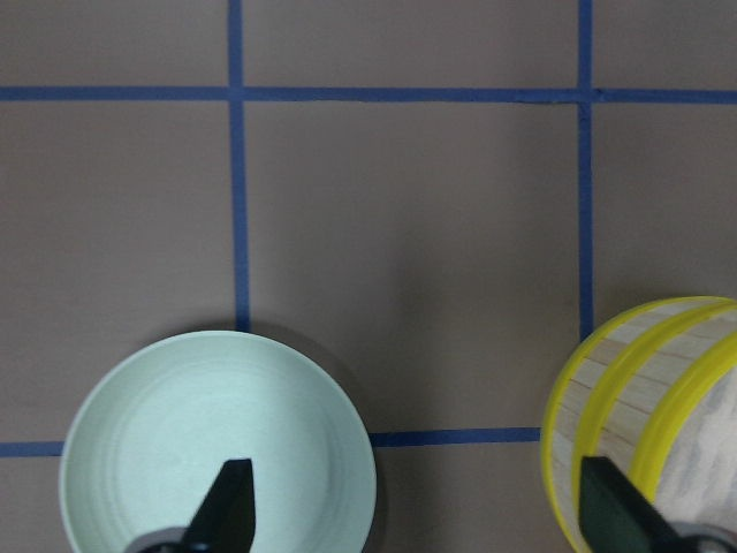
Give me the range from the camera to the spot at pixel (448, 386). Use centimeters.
37.6 cm

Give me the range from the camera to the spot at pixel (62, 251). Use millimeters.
363 mm

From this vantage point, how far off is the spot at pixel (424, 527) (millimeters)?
375 mm

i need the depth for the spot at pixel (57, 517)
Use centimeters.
36.2 cm

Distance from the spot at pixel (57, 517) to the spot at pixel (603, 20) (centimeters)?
51.9 cm

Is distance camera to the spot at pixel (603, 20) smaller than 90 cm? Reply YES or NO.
YES

